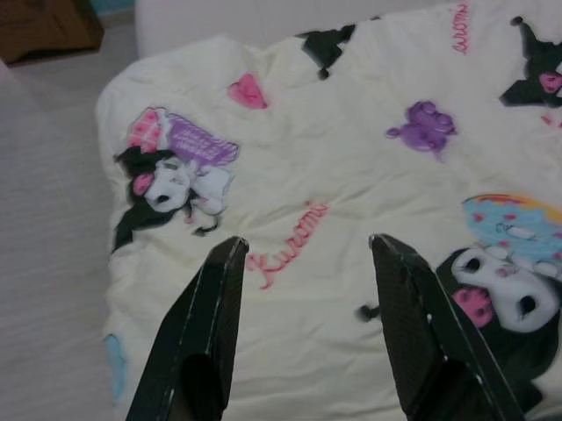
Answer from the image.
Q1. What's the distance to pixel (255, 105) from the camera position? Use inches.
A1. About 22.0 inches.

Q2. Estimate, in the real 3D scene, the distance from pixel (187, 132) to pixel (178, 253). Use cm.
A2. It comes to 19.0 centimeters.

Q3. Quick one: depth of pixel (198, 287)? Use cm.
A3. That's 8.2 centimeters.

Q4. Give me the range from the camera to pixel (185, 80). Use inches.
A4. Estimated at 23.0 inches.

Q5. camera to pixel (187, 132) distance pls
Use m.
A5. 0.531 meters, roughly.

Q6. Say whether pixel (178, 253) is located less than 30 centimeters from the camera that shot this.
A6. No

